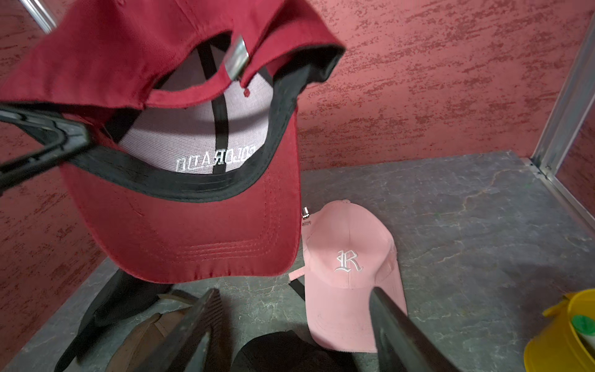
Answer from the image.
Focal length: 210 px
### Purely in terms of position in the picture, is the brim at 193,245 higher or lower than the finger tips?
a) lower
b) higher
b

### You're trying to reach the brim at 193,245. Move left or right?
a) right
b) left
b

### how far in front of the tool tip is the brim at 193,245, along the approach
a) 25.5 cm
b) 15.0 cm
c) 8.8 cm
c

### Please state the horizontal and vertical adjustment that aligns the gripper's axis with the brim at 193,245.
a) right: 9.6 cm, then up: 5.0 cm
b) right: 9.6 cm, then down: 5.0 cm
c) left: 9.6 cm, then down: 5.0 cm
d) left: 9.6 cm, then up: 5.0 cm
c

